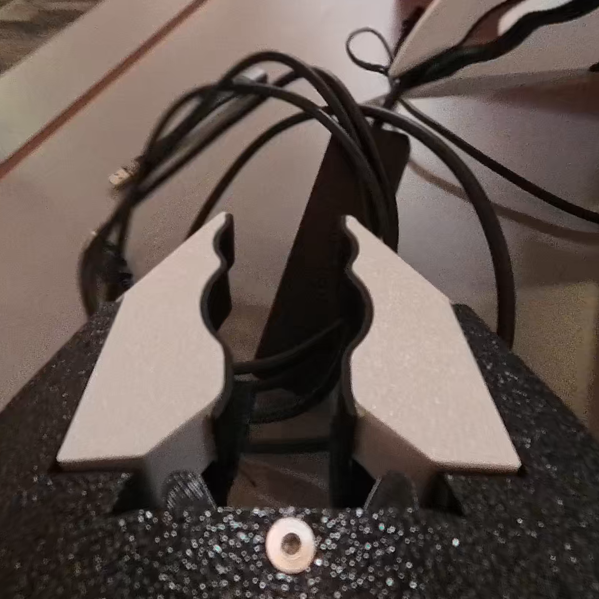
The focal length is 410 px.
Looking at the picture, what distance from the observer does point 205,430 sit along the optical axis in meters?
0.071

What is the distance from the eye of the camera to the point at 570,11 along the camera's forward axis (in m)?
0.133

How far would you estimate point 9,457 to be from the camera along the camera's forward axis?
0.063 meters

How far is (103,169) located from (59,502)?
279mm

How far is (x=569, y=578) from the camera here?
5.5 centimetres

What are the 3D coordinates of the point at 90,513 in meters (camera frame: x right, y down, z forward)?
(-0.029, 0.029, 0.058)

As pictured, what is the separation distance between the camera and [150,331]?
85 mm

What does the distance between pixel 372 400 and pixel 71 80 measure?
44.8 centimetres

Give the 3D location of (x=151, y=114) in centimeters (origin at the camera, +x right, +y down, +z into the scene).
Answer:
(-12.0, -14.9, 30.8)

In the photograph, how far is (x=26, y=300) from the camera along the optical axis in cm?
23.0

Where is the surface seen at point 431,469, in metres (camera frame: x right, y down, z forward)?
(0.020, 0.025, 0.066)

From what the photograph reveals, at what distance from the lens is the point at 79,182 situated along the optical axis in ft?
0.921

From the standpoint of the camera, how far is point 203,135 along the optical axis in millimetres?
274

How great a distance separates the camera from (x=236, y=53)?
0.330 m

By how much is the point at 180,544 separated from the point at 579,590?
0.048 metres
